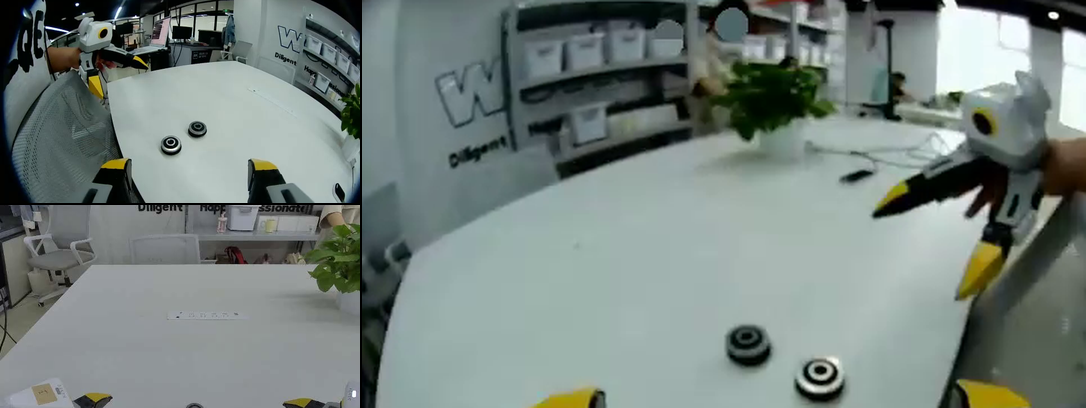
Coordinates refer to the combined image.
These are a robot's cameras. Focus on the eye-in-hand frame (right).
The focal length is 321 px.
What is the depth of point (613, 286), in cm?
40.4
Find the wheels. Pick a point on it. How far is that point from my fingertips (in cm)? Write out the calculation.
Where the fingertips would meet: at (782, 393), depth ~ 11.6 cm
Wheels: at (748, 345), depth ~ 28.9 cm
Ahead = object depth - fingertip depth = 28.9 - 11.6 = 17.3 cm
Right of the fingertips ~ -2.7 cm
Down from the fingertips ~ 3.7 cm
Straight-line distance = sqrt(ahead**2 + right**2 + down**2) = sqrt(17.3**2 + (-2.7)**2 + 3.7**2) = 17.9 cm
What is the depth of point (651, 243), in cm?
50.8
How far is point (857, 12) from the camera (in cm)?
400.4
